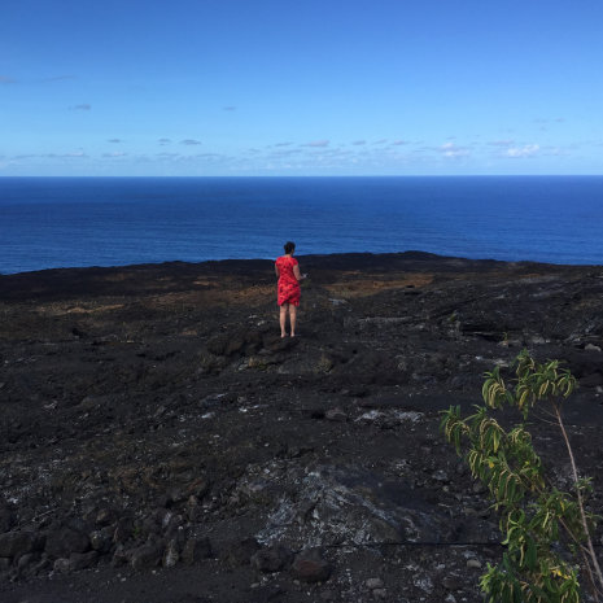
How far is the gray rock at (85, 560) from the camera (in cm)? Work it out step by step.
Edges: (72, 564), (98, 557)
Real span: about 30.0 cm
Span in pixels = sqrt((98 - 72)^2 + (564 - 557)^2) = 27 px
Focal length: about 630 px
Distance from the camera = focal length * real span / span in pixels = 630 * 30.0 / 27 = 700.0 cm
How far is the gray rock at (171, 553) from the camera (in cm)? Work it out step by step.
Edges: (174, 538), (168, 568)
Real span: about 33.2 cm
Span in pixels = sqrt((174 - 168)^2 + (568 - 538)^2) = 31 px
Distance from the camera = focal length * real span / span in pixels = 630 * 33.2 / 31 = 674.7 cm
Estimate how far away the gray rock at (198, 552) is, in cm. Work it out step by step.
Edges: (181, 554), (212, 554)
Real span: about 34.4 cm
Span in pixels = 212 - 181 = 31 px
Distance from the camera = focal length * real span / span in pixels = 630 * 34.4 / 31 = 699.1 cm
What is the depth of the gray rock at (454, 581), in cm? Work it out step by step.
Edges: (441, 582), (465, 582)
Real span: about 23.2 cm
Span in pixels = 465 - 441 = 24 px
Distance from the camera = focal length * real span / span in pixels = 630 * 23.2 / 24 = 609.0 cm
